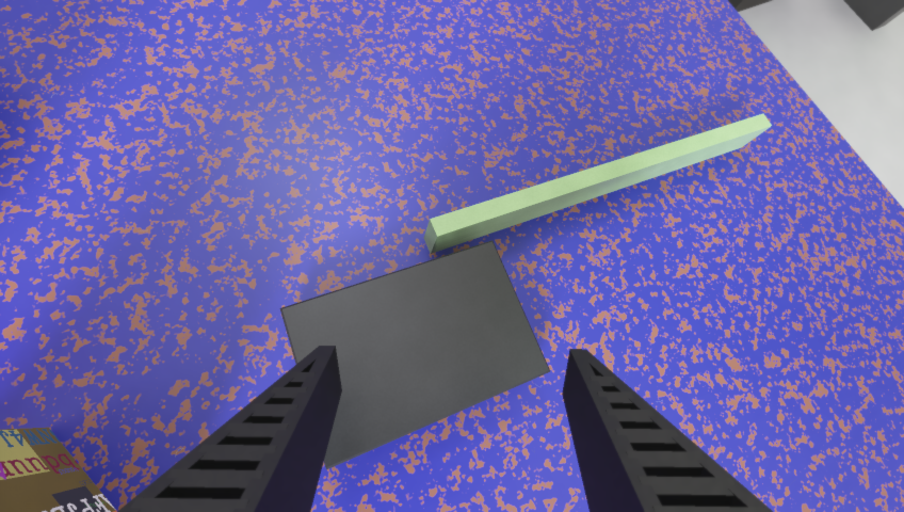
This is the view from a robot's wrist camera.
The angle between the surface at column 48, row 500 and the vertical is 0°.
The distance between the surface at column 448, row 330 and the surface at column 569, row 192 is 8.5 centimeters.
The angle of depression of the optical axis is 67°.
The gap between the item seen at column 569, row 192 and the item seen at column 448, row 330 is 0.8 centimeters.
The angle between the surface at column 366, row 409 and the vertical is 90°.
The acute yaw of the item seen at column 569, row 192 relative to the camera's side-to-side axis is 23°.
